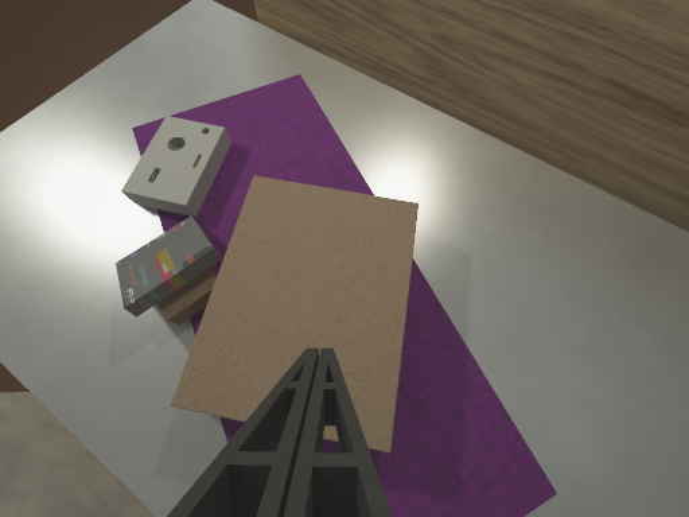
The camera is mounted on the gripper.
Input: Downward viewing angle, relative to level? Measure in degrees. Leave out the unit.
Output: 68
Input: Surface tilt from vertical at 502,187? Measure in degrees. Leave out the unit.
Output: 90
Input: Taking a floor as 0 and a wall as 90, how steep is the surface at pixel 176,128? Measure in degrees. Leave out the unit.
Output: 0
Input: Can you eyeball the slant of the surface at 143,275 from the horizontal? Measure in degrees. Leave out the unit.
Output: 26
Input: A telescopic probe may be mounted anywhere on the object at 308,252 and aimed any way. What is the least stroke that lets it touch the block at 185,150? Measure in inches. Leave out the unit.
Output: 3
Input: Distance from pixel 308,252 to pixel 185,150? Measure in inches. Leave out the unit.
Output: 10
